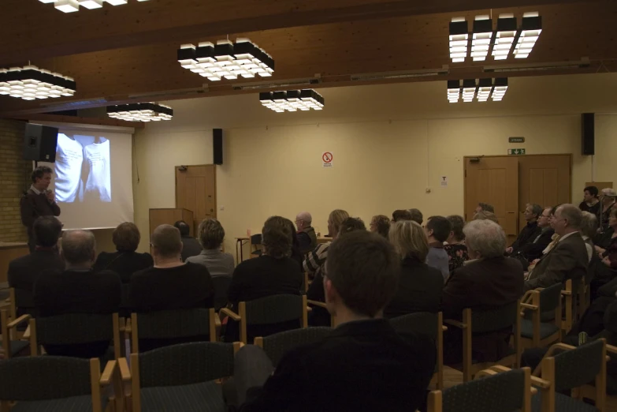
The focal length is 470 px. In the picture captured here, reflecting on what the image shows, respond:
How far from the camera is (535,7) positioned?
228 inches

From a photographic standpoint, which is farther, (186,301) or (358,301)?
(186,301)

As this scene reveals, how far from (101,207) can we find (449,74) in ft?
25.2

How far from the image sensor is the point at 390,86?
9656mm

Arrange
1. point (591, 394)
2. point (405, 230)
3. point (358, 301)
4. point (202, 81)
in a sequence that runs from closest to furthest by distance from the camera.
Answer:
point (358, 301) < point (591, 394) < point (405, 230) < point (202, 81)

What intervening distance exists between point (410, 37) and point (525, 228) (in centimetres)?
318

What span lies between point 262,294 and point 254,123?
7.64m

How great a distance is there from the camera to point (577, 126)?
8.91m

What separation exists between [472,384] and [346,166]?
837 centimetres

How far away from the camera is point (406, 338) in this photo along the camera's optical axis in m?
1.43

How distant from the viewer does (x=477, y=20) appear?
4.75 m

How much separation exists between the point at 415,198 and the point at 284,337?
7865mm

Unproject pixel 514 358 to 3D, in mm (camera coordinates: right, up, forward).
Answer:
(1358, -1003, 3121)

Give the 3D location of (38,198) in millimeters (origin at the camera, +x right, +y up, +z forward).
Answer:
(-3901, 108, 6848)

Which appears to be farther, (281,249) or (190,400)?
(281,249)

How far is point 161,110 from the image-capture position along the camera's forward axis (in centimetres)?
945

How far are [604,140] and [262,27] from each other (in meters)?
7.17

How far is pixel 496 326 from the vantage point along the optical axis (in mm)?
2973

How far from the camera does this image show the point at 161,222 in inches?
400

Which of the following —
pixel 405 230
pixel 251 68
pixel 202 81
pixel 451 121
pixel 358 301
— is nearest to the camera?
pixel 358 301

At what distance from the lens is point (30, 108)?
8742 millimetres

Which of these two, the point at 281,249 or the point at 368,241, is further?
the point at 281,249

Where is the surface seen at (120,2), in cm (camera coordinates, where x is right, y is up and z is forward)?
(-156, 169, 395)
